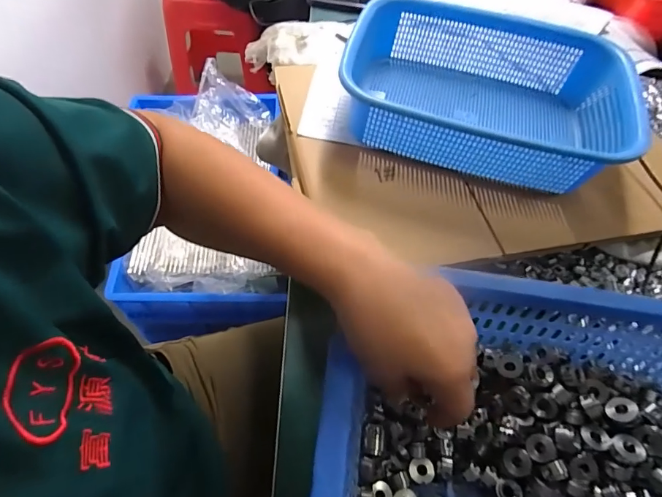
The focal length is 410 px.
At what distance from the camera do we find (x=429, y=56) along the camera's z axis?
530 mm

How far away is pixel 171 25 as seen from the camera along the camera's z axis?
1342mm

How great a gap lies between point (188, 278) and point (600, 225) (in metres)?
0.68

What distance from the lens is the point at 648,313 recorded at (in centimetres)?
32.3

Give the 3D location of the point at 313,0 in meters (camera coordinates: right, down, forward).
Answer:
(-0.034, -0.440, 0.732)

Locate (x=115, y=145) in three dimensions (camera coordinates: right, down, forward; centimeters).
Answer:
(-13.9, -6.6, 25.3)

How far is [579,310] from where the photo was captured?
331mm

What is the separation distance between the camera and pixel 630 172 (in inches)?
18.73

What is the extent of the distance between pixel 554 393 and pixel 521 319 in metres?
0.06

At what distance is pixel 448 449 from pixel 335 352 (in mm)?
141

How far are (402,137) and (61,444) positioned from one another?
0.37 meters

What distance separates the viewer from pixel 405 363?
0.850ft

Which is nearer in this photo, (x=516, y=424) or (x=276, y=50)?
(x=516, y=424)

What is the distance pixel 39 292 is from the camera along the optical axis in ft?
0.59

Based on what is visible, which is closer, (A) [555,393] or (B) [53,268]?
(B) [53,268]

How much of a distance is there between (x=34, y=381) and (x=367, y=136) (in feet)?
1.18

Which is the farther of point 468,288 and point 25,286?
point 468,288

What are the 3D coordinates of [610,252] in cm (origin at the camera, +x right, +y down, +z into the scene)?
(28.6, 0.4, 45.3)

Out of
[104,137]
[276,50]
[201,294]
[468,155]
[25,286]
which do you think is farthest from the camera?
[201,294]

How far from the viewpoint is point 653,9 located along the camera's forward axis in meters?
0.64

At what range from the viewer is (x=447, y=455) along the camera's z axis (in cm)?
33.8

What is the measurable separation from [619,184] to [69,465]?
53.7cm

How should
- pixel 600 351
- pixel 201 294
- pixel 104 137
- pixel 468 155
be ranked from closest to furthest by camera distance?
pixel 104 137, pixel 600 351, pixel 468 155, pixel 201 294
